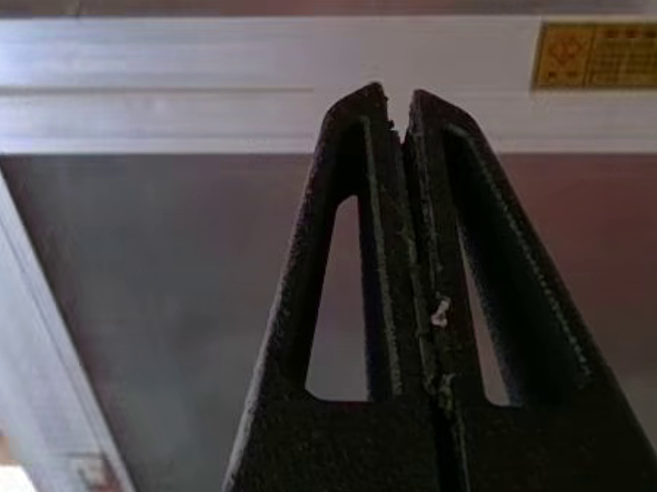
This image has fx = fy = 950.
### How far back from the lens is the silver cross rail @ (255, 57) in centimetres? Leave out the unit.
35.7

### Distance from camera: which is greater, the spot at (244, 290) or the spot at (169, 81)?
spot at (244, 290)

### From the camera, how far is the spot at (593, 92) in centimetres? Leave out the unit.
36.0

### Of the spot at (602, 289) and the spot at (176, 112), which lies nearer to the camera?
spot at (176, 112)

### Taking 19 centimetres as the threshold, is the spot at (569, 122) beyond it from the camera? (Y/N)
Y

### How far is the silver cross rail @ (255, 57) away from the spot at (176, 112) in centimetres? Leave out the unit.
4.4

